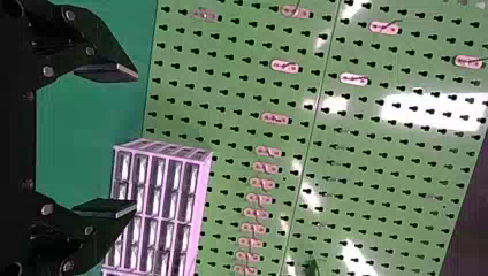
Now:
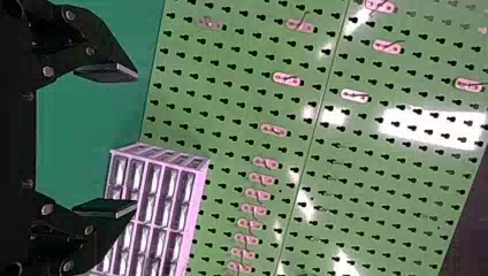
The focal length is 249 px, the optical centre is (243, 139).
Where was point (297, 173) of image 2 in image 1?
[300, 160]
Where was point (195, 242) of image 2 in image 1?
[202, 234]
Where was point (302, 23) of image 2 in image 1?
[297, 9]
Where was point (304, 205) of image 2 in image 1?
[309, 191]
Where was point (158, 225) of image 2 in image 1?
[165, 218]
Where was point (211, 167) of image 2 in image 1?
[214, 158]
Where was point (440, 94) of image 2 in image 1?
[440, 73]
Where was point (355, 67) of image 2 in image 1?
[353, 50]
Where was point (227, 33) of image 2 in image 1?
[222, 24]
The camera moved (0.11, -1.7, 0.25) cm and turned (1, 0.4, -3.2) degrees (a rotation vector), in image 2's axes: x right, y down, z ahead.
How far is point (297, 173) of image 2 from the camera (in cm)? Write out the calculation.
Match in image 1: (300, 160)
Lens distortion: small
Without the rotation = (300, 160) rotated by (-1, -0.4, 3.2) degrees = (297, 167)
Parallax in y = 167 - 173 = -6 px, too small to triangulate
Estimated depth ≈ 74.0 cm
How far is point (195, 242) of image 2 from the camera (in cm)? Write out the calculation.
Match in image 1: (202, 234)
Lens distortion: small
Without the rotation = (202, 234) rotated by (-1, -0.4, 3.2) degrees = (195, 237)
Parallax in y = 237 - 242 = -5 px, too small to triangulate
Estimated depth ≈ 79.3 cm
